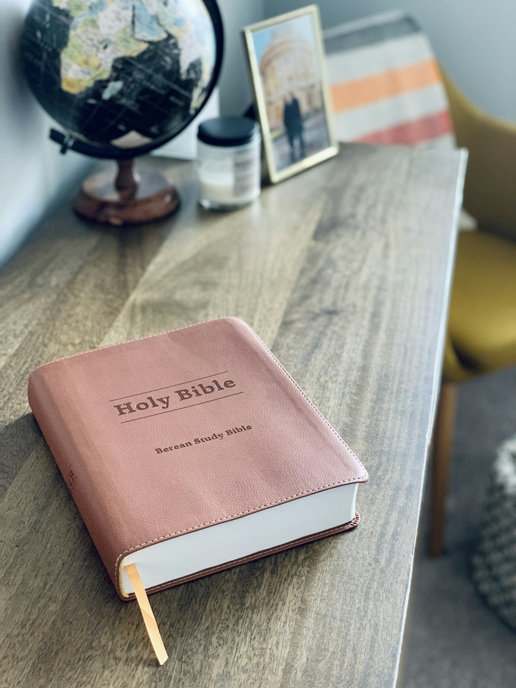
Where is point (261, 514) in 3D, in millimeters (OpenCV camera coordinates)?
(3, 118, 482)

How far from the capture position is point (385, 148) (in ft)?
3.79

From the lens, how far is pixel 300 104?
41.1 inches

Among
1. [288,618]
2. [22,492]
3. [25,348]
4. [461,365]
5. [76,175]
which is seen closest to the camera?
[288,618]

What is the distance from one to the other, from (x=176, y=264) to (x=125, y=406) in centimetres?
33

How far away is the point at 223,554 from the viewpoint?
0.49 metres

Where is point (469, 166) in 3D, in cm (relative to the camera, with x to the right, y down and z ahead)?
(46, -38, 150)

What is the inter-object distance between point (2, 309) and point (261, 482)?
1.37 ft

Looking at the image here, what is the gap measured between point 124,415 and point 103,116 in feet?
1.31

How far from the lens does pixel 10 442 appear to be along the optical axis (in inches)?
23.5

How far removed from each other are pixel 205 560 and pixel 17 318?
389mm

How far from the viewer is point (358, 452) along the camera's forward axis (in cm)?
59

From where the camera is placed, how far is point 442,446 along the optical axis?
135 centimetres

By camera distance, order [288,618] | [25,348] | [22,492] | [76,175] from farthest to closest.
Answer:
[76,175]
[25,348]
[22,492]
[288,618]

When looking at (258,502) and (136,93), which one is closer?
(258,502)

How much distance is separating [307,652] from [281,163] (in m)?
0.75

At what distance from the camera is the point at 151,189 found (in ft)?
3.10

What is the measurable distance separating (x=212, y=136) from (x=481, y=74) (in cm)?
117

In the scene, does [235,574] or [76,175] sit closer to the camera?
[235,574]

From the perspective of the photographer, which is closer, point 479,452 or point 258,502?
point 258,502

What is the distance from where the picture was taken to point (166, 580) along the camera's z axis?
48 cm

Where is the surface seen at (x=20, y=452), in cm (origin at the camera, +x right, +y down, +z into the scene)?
(-20, 9, 59)

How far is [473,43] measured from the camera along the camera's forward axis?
1742 millimetres
